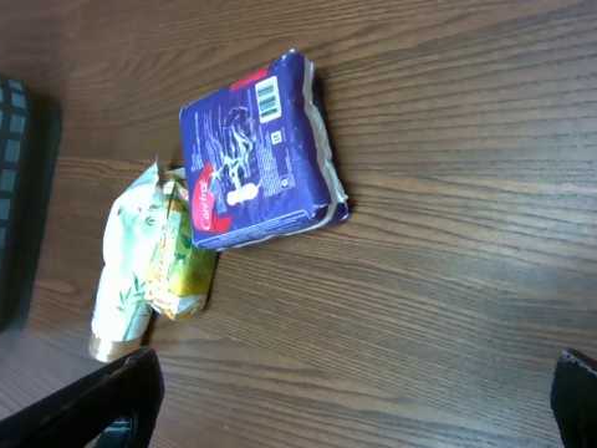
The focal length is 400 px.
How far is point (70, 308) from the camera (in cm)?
50.4
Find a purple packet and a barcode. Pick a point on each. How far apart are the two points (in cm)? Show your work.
Purple packet: pixel (263, 181), depth ≈ 29.4 cm
Barcode: pixel (268, 100), depth ≈ 29.7 cm
Offset across the image ≈ 6.0 cm
Depth offset = 29.7 − 29.4 = 0.3 cm
Straight-line distance = √(offset across the image² + depth offset²) = √(6.0² + 0.3²) = 6.0 cm
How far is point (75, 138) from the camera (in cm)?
52.3
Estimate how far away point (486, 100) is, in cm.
28.0
